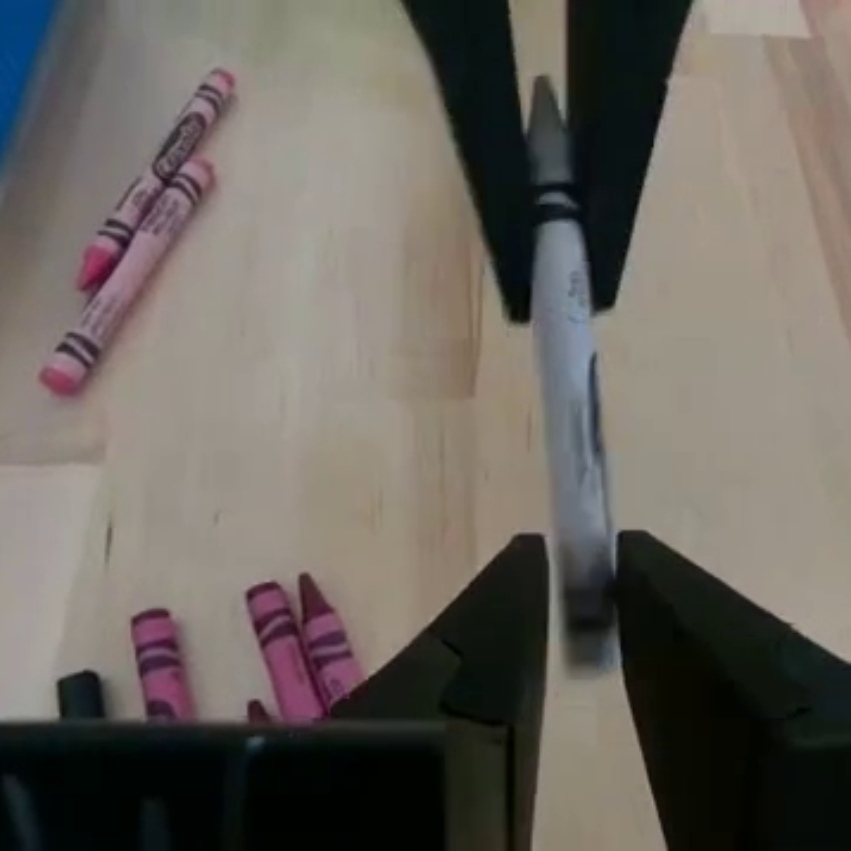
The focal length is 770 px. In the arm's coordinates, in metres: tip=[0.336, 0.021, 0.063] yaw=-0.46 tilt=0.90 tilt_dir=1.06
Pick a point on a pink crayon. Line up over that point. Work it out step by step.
Pink crayon: at (212, 98)
Where the gripper would land: (592, 558)
Gap right in the picture ≈ -0.105 m
Gap up in the picture ≈ 0.174 m
Picture right, in the arm's axes = (cos(yaw), sin(yaw)) = (cos(-0.46), sin(-0.46)) = (0.896, -0.444)
Picture up, in the arm's axes = (-sin(yaw), cos(yaw)) = (0.444, 0.896)
Move = gap right × picture right + gap up × picture up = -0.105 × (0.896, -0.444) + 0.174 × (0.444, 0.896) = (-0.017, 0.203) m
Goal = tip + move = (0.336, 0.021) + (-0.017, 0.203) = (0.319, 0.224) m
Distance to move = √((-0.017)² + 0.203²) = 0.204 m
Lined up to begin with (within 0.02 m)? 0.204 ≥ 0.02, so no
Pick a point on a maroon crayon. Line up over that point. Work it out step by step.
Maroon crayon: at (326, 647)
Where the gripper would land: (592, 558)
Gap right in the picture ≈ -0.046 m
Gap up in the picture ≈ 0.004 m
Picture right, in the arm's axes = (cos(yaw), sin(yaw)) = (cos(-0.46), sin(-0.46)) = (0.896, -0.444)
Picture up, in the arm's axes = (-sin(yaw), cos(yaw)) = (0.444, 0.896)
Move = gap right × picture right + gap up × picture up = -0.046 × (0.896, -0.444) + 0.004 × (0.444, 0.896) = (-0.039, 0.024) m
Goal = tip + move = (0.336, 0.021) + (-0.039, 0.024) = (0.297, 0.045) m
Distance to move = √((-0.039)² + 0.024²) = 0.046 m
Lined up to begin with (within 0.02 m)? 0.046 ≥ 0.02, so no
